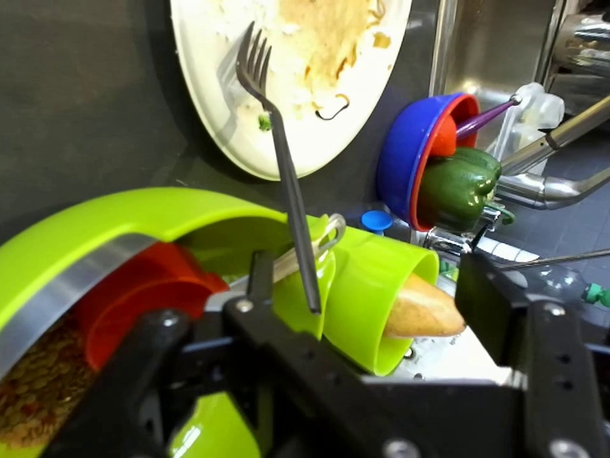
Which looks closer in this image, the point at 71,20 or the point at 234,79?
the point at 71,20

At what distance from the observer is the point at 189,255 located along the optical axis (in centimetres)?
21.6

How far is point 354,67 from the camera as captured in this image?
1.133 feet

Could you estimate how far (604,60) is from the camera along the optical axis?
3.052 feet

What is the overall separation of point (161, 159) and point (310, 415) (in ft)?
0.602

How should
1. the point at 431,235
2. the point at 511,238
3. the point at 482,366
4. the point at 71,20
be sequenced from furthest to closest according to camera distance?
1. the point at 511,238
2. the point at 431,235
3. the point at 482,366
4. the point at 71,20

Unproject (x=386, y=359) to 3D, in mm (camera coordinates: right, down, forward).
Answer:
(52, 84, 303)

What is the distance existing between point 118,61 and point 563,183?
0.717 meters

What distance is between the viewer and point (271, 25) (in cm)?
25.6

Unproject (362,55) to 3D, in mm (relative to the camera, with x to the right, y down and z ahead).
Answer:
(42, -129, 348)

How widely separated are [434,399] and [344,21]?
0.281m

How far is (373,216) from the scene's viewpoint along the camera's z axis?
460mm

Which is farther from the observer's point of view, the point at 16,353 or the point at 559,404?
the point at 16,353

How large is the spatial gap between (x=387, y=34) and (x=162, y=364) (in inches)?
12.56

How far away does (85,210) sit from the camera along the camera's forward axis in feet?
0.510

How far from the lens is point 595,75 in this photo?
3.155ft

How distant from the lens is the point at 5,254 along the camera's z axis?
0.141 metres

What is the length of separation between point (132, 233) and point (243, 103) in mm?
141

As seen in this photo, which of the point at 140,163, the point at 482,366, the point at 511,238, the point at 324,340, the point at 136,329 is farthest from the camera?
the point at 511,238

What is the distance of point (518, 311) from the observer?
0.131 metres

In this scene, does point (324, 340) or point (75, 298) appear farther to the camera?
point (324, 340)

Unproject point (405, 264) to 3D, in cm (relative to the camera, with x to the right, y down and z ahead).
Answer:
(5.8, 2.1, 27.5)

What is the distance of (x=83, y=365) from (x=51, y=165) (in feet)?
0.330
